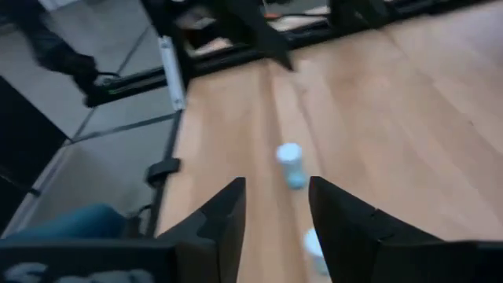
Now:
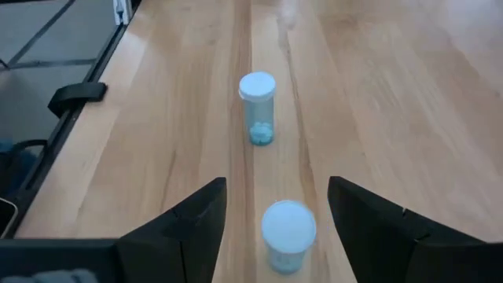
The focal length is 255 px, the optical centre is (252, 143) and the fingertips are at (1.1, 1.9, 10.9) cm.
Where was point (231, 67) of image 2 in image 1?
[265, 132]
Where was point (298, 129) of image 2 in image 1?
[321, 173]
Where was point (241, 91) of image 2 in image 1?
[278, 159]
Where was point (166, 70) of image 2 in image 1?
[219, 141]
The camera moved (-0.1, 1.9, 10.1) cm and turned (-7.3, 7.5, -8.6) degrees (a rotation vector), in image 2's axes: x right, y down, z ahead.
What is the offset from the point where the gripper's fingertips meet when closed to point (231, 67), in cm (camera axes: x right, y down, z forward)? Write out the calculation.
Match in image 1: (265, 132)
Lens distortion: small
Corrected for the turn = (265, 132) rotated by (7.3, -7.5, 8.6) degrees = (236, 99)
Parallax in y = 99 - 67 = 32 px
Pixels from centre = 99 - 143 = -44 px
Depth = (focal length * move down - pixels from centre * move ahead) / parallax = (255 * 1.9 - (-44) * 10.1) / 32 = (484.5 - (-444.4)) / 32 = 928.9 / 32 = 29.0 cm
Right of the camera = (x - centre x) * depth / focal length = (231 - 252) * 29.0 / 255 = -2.4 cm
Down from the camera = (y - centre y) * depth / focal length = (67 - 143) * 29.0 / 255 = -8.6 cm
From the fingertips = (right, down, depth) - fingertips = (-2.4, -8.6, 29.0) - (1.1, 1.9, 10.9) = (-3.5, -10.5, 18.1) cm
Between the fingers? no
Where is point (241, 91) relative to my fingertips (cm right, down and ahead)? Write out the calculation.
Match in image 1: (278, 159)
Lens distortion: small
Corrected for the turn = (278, 159) rotated by (7.3, -7.5, 8.6) degrees = (244, 128)
Parallax in y = 128 - 91 = 37 px
Pixels from centre = 128 - 143 = -15 px
Depth = (focal length * move down - pixels from centre * move ahead) / parallax = (255 * 1.9 - (-15) * 10.1) / 37 = (484.5 - (-151.5)) / 37 = 636 / 37 = 17.2 cm
Right of the camera = (x - centre x) * depth / focal length = (241 - 252) * 17.2 / 255 = -0.7 cm
Down from the camera = (y - centre y) * depth / focal length = (91 - 143) * 17.2 / 255 = -3.5 cm
From the fingertips = (right, down, depth) - fingertips = (-0.7, -3.5, 17.2) - (1.1, 1.9, 10.9) = (-1.8, -5.4, 6.3) cm
Between the fingers? no
